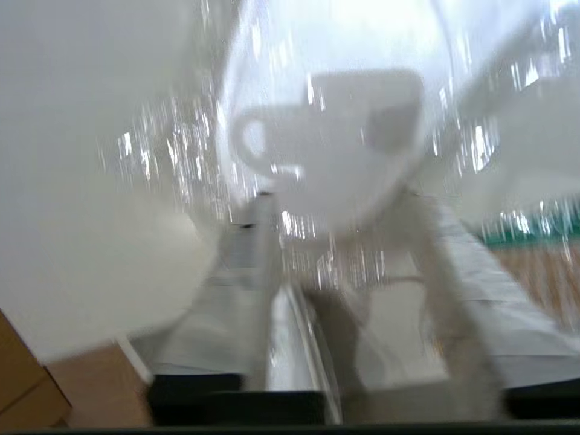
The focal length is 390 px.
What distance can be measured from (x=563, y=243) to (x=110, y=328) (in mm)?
378

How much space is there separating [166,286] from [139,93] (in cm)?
12.8

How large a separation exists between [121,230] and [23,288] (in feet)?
0.41

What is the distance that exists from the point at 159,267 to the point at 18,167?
0.411ft

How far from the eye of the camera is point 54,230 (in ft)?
0.98

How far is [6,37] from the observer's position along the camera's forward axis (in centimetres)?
25.6

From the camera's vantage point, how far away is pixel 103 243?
0.941ft

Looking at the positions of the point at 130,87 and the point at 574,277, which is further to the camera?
the point at 574,277

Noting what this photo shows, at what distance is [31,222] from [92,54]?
0.14 m

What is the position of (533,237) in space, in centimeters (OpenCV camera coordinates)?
(20.9, 1.7, 32.8)

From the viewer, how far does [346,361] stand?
0.49 m

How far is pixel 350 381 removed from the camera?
19.69 inches

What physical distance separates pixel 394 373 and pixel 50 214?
405 millimetres

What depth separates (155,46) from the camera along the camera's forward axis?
0.23 meters

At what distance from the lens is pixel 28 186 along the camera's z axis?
0.29 meters

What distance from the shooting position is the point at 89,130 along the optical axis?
0.26 meters

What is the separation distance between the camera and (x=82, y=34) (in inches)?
9.34

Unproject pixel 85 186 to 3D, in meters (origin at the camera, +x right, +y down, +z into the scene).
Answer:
(-0.139, -0.021, 0.276)

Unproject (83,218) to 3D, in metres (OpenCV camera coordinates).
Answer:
(-0.146, 0.001, 0.286)
